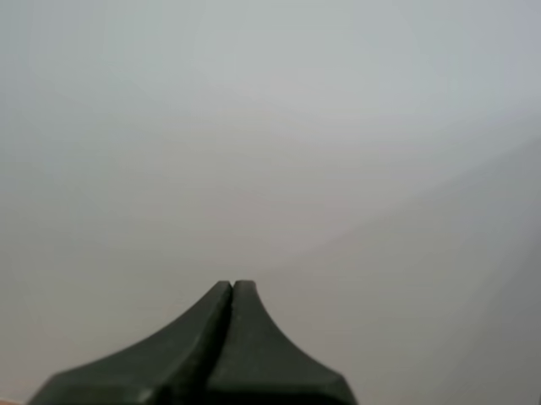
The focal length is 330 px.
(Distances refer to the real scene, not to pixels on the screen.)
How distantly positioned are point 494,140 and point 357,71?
224 millimetres

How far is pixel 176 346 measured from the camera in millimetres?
65

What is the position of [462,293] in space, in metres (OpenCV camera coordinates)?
(0.286, 0.132, 0.488)

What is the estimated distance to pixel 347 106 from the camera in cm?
48.3

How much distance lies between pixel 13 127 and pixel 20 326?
0.32 meters

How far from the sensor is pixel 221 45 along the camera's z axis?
0.48 metres

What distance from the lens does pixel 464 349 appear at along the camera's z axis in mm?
494

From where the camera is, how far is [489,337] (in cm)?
49.1

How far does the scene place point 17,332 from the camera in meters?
0.53

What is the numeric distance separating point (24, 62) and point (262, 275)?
0.48m

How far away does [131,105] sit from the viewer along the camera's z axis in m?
0.49

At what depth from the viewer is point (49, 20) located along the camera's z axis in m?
0.48

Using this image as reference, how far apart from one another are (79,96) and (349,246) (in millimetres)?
467

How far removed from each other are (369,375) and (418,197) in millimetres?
284

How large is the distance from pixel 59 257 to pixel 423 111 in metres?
0.60

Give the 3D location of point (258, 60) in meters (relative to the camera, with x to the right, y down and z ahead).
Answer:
(-0.021, -0.216, 0.484)

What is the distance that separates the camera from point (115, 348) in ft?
1.72

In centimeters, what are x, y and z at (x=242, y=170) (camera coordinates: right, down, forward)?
(-4.5, -5.4, 48.9)
